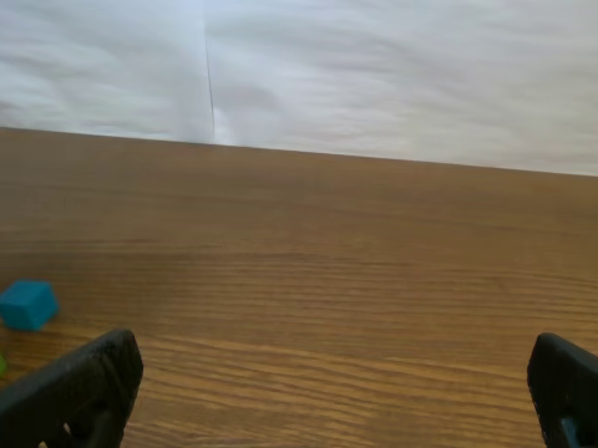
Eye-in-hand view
Which is the more distant of the small blue cube near <26, 305> and the white backdrop near <435, 75>?
(A) the small blue cube
(B) the white backdrop
B
Which one is closer to the lens, the point at <445, 90> or the point at <127, 376>, in this image?
(A) the point at <445, 90>
(B) the point at <127, 376>
B
I want the one farther from the camera, the point at <45, 270> or the point at <247, 187>.
(A) the point at <247, 187>
(B) the point at <45, 270>
A
I'd like the distance from the camera to the point at <563, 401>.
(A) 7.9 cm
(B) 1.7 cm
(C) 3.7 cm
A
